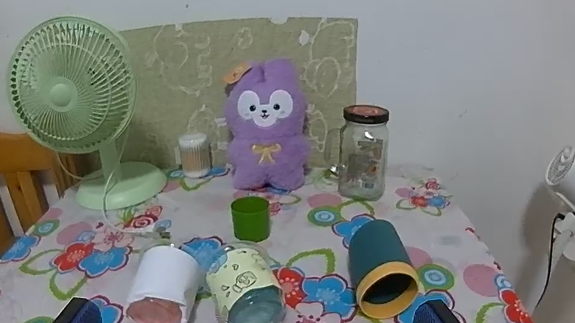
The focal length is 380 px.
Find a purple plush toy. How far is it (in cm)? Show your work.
Pixel: (264, 106)
Edge pixels: (263, 62), (270, 185)
Size in the image = sqrt((270 - 263)**2 + (185 - 62)**2) = 123 px
Real size ~ 21.7 cm
Depth = focal length * real size / size in the image = 380 * 21.7 / 123 = 67.0 cm
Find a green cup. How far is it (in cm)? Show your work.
Pixel: (251, 210)
Edge pixels: (249, 196), (252, 241)
Size in the image = sqrt((252 - 249)**2 + (241 - 196)**2) = 45 px
Real size ~ 6.4 cm
Depth = focal length * real size / size in the image = 380 * 6.4 / 45 = 54.0 cm
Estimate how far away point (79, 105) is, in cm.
49.2
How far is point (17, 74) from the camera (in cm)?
47.5
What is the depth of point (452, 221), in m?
0.518
